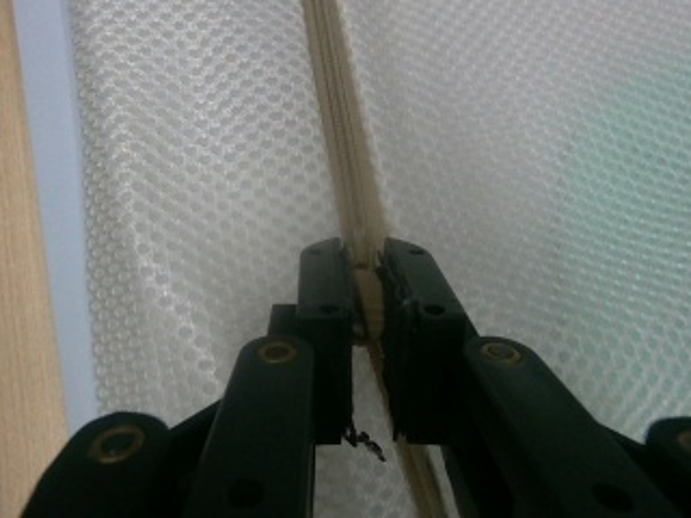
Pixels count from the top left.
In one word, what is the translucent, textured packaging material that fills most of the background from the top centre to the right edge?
Bubblewrap
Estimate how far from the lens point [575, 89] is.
approx. 15.8 centimeters
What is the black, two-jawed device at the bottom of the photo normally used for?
It is normally used for grasping and holding objects.
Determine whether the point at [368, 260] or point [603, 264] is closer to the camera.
the point at [368, 260]
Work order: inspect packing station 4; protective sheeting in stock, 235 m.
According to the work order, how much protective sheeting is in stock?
The work order states that 235 m of protective sheeting is in stock.
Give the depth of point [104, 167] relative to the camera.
approx. 12.6 centimeters
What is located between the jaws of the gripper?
A long, narrow, tan object with lines running along its length is between the jaws.
